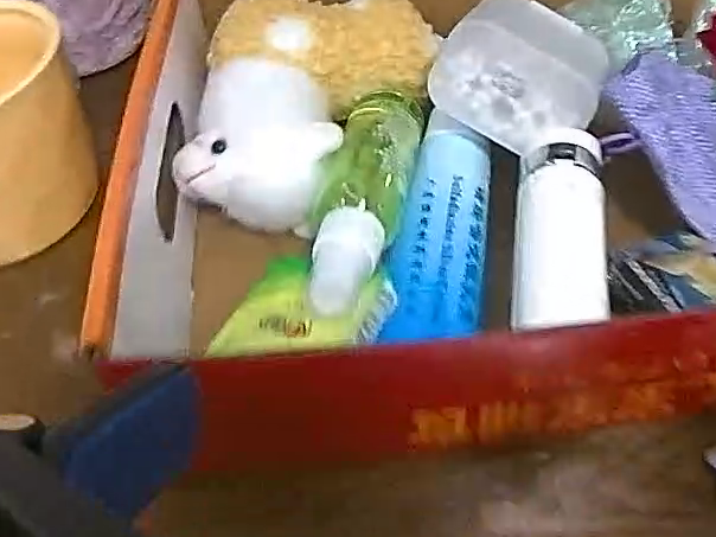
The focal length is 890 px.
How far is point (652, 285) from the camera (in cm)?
30.5
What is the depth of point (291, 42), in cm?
35.4
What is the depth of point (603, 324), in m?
0.232
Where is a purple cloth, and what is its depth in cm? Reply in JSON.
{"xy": [684, 135], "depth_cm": 33.5}
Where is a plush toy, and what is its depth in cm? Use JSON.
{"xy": [305, 88], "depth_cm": 34.4}
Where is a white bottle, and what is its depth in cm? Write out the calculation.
Position in the image: (560, 230)
Edge pixels: (517, 229), (605, 229)
Size in pixels = 605 - 517 = 88 px
True size ≈ 2.8 cm
Distance from the camera = focal length * true size / size in pixels = 890 * 2.8 / 88 = 28.3 cm
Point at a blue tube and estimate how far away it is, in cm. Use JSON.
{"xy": [441, 230], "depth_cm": 32.2}
